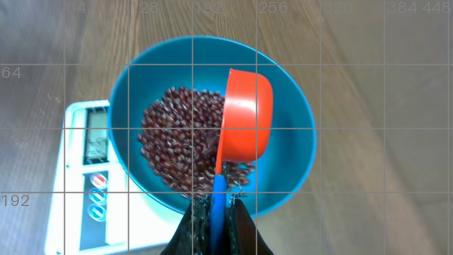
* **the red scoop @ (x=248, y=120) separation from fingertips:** 5.7 cm.
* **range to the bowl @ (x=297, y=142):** 20.7 cm.
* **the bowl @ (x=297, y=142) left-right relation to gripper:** Right.
